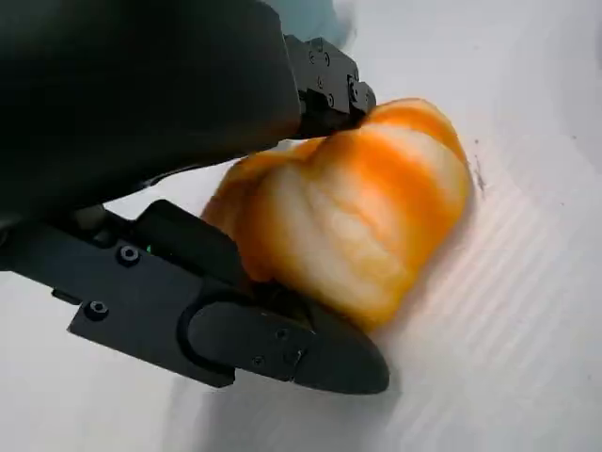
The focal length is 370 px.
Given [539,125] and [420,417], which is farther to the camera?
[539,125]

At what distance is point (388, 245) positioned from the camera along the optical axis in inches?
4.18

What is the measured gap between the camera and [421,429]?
9.9cm

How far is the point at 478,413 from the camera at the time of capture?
0.093 m

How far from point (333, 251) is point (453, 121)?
0.285 feet

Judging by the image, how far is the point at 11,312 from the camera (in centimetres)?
32.0

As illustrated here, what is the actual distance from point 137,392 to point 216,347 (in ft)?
0.376

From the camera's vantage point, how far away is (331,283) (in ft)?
0.343

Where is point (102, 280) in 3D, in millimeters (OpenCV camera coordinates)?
(-42, 11, 75)

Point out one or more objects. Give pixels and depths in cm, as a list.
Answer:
- bread (362, 231): 10.5 cm

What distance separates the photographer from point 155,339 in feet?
0.265

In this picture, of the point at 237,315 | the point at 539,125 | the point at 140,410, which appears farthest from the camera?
the point at 140,410

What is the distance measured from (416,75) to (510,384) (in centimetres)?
14.5

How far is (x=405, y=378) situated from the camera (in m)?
0.108

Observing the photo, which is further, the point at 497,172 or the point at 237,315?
the point at 497,172

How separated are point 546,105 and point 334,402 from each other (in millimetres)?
127

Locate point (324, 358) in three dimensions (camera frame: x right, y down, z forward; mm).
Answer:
(5, 33, 94)

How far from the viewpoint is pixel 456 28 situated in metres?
0.183
